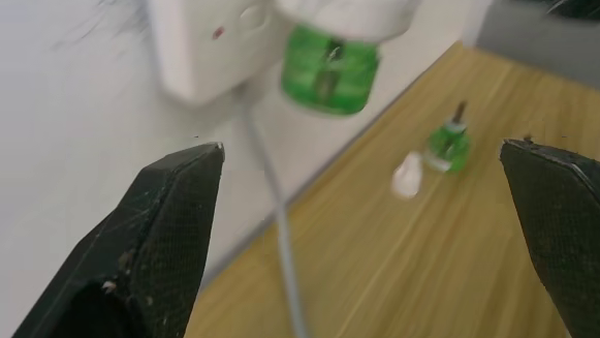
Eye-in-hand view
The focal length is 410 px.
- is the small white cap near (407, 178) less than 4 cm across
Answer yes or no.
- yes
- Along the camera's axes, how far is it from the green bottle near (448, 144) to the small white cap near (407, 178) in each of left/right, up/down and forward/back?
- left 4.7 cm, down 3.1 cm, back 2.6 cm
